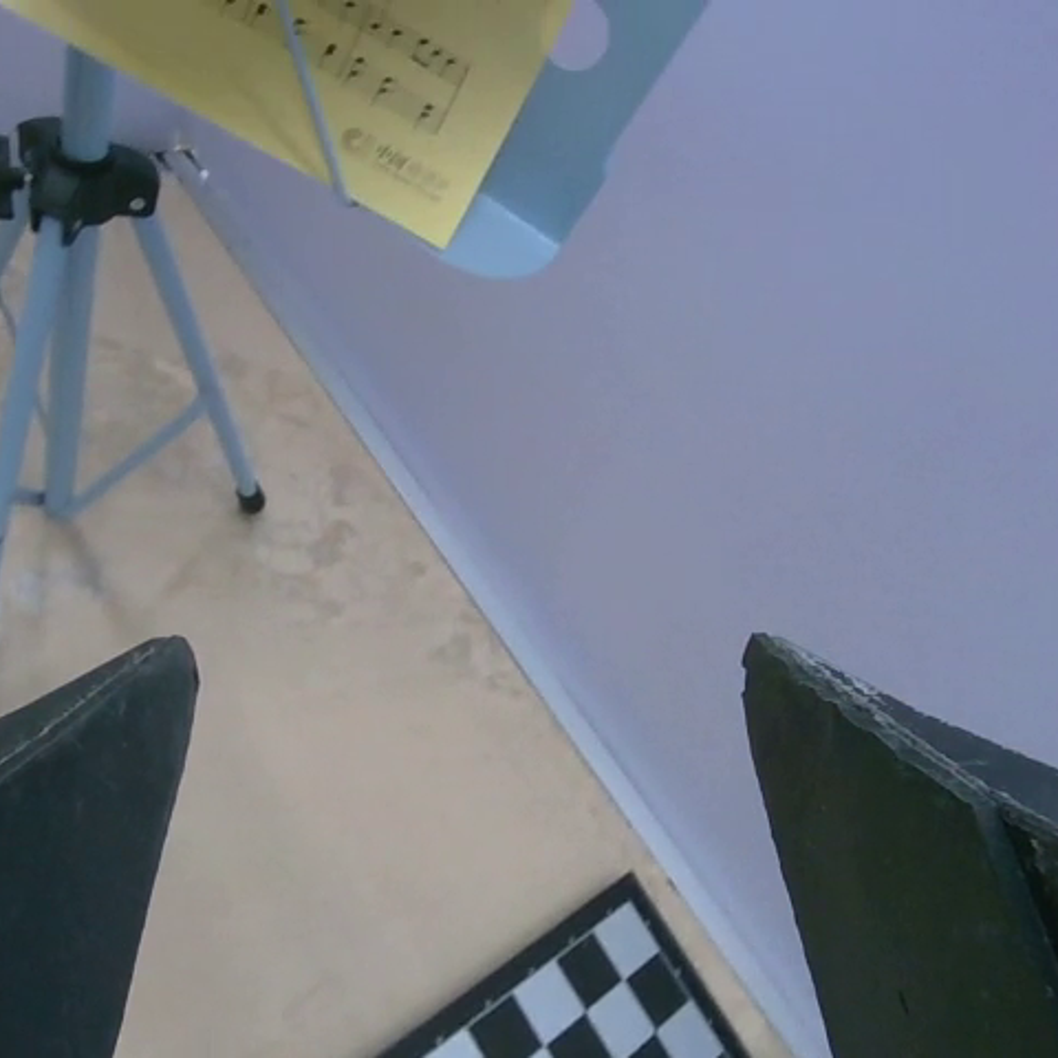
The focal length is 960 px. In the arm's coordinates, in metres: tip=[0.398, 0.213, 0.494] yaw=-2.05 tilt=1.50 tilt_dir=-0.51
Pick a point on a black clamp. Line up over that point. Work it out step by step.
Black clamp: at (82, 192)
Spot straight below the gripper: below the picture
Gap right in the picture ≈ -0.116 m
Gap up in the picture ≈ 0.297 m
Picture right, in the arm's axes = (cos(yaw), sin(yaw)) = (cos(-2.05), sin(-2.05)) = (-0.461, -0.887)
Picture up, in the arm's axes = (-sin(yaw), cos(yaw)) = (0.887, -0.461)
Move = gap right × picture right + gap up × picture up = -0.116 × (-0.461, -0.887) + 0.297 × (0.887, -0.461) = (0.317, -0.034) m
New position = tip + move = (0.398, 0.213) + (0.317, -0.034) = (0.715, 0.179) m
Distance to move = √(0.317² + (-0.034)²) = 0.319 m
Lined up to begin with (within 0.02 m)? 0.319 ≥ 0.02, so no
